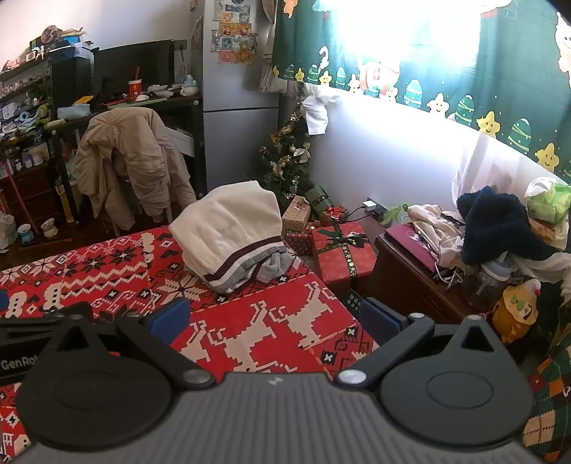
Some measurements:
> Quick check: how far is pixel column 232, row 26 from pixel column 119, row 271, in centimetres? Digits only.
146.4
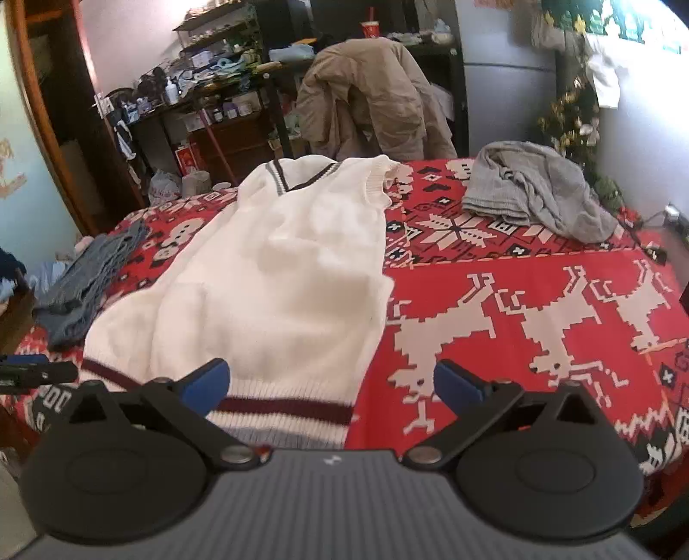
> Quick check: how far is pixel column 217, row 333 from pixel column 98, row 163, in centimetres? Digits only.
296.0
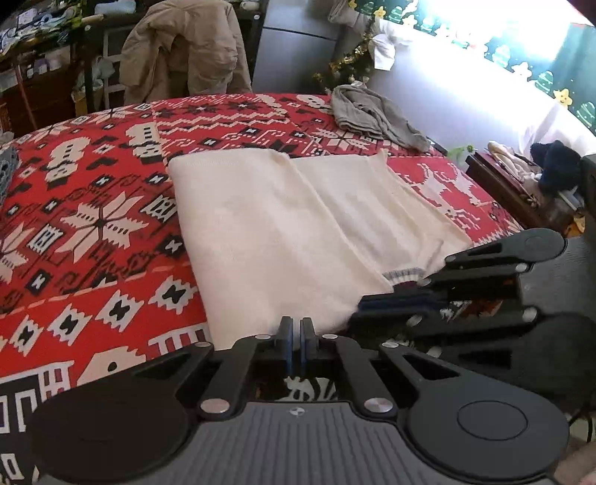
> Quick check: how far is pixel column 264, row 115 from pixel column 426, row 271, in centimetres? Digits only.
38.1
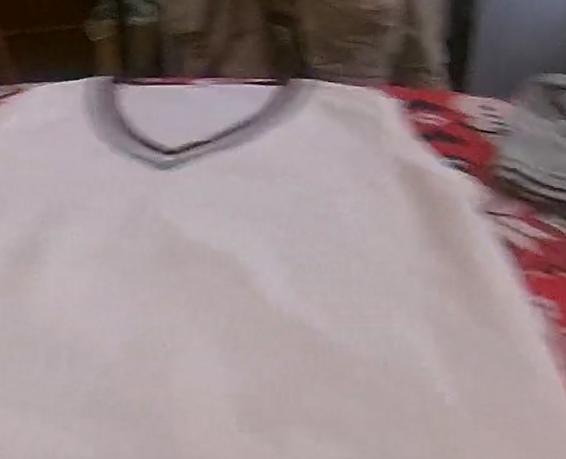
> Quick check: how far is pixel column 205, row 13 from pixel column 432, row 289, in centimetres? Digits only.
100.7
